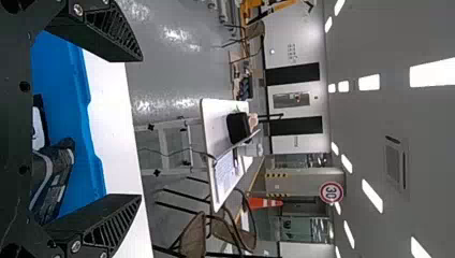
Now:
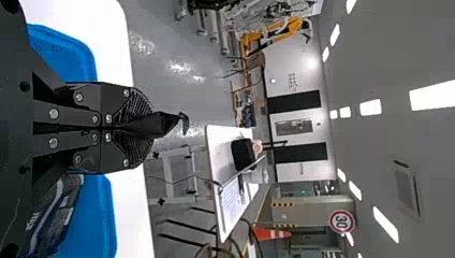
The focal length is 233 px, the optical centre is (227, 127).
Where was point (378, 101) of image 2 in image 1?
[377, 76]
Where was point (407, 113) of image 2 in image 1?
[404, 89]
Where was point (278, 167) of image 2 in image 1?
[273, 139]
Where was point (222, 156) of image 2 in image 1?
[217, 130]
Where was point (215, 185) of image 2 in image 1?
[209, 158]
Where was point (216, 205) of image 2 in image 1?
[210, 177]
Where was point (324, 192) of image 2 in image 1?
[317, 164]
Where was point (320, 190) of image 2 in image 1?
[313, 162]
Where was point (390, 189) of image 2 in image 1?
[380, 164]
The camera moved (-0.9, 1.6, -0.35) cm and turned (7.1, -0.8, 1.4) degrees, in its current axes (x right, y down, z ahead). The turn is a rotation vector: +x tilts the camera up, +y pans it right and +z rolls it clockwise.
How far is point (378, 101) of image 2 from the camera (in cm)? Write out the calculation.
Match in image 1: (377, 76)
Lens distortion: small
Without the rotation = (377, 76) rotated by (-7.1, 0.8, -1.4) degrees = (378, 102)
Disparity in y = 102 - 101 = 1 px, too small to triangulate
Depth by eye: about 423.7 cm
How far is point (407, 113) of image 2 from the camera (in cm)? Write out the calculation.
Match in image 1: (404, 89)
Lens distortion: small
Without the rotation = (404, 89) rotated by (-7.1, 0.8, -1.4) degrees = (406, 114)
Disparity in x = 406 - 407 = -1 px, too small to triangulate
Depth by eye: about 327.4 cm
